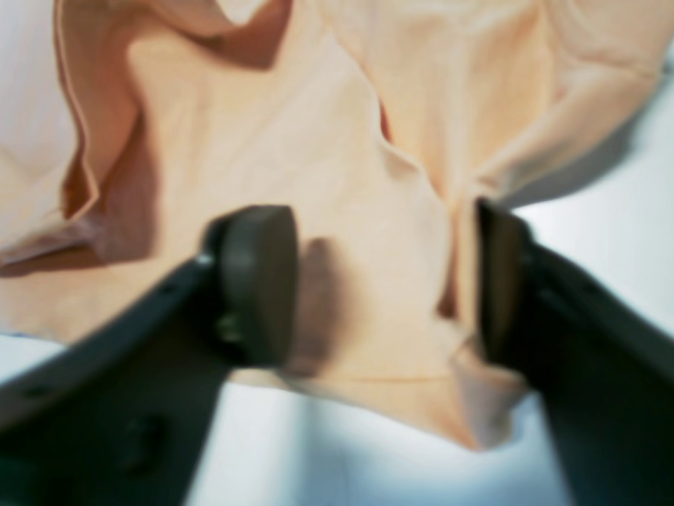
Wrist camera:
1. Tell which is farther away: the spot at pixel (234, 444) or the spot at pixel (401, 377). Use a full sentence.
Comparing the spot at pixel (401, 377) and the spot at pixel (234, 444), the more distant object is the spot at pixel (234, 444).
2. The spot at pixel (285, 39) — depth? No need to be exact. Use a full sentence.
From where the picture was taken, the spot at pixel (285, 39) is about 15cm away.
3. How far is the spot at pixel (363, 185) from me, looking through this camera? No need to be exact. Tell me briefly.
The depth of the spot at pixel (363, 185) is 13cm.
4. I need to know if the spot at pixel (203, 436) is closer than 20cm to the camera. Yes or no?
Yes.
